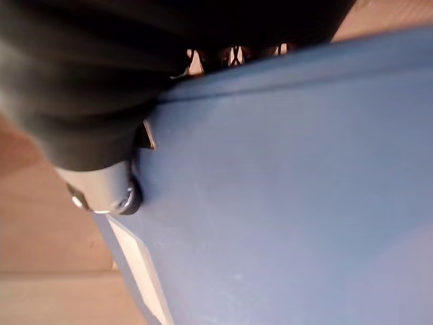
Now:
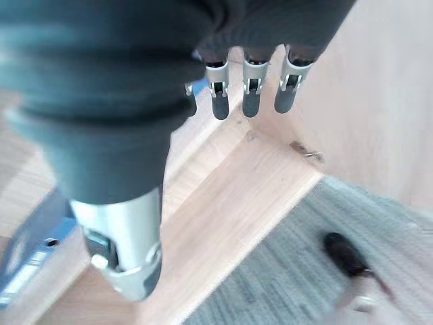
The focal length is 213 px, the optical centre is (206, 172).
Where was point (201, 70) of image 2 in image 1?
on the gripper
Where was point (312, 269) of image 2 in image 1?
out of view
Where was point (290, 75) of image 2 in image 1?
moved
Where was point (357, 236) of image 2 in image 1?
out of view
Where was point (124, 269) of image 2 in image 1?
on the gripper
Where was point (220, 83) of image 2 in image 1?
moved
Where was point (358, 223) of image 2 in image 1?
out of view
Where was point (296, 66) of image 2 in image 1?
moved
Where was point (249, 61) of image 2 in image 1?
moved
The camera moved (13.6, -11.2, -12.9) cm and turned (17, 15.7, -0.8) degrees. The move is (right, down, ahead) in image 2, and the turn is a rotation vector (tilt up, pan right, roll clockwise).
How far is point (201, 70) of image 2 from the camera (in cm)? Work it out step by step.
In image 1: it moves with the camera, so can't triangulate
Depth ~ 6.8 cm
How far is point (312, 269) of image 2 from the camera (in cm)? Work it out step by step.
In image 1: out of view, so can't triangulate
Depth ~ 61.2 cm
